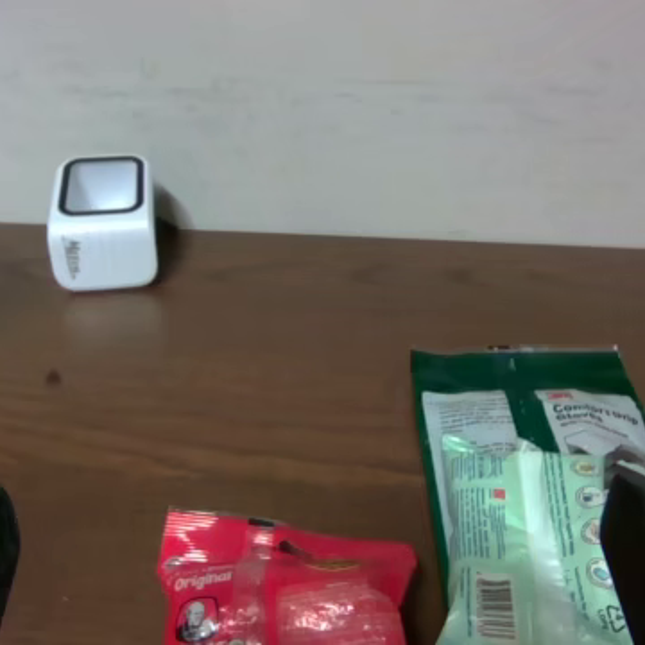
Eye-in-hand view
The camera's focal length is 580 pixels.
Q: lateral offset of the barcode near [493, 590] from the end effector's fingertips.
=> Right: 7.8 centimetres.
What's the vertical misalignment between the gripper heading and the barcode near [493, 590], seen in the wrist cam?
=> Down: 12.6 centimetres.
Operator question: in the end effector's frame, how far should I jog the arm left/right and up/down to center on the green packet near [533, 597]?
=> Right: 9.2 centimetres, then down: 12.4 centimetres.
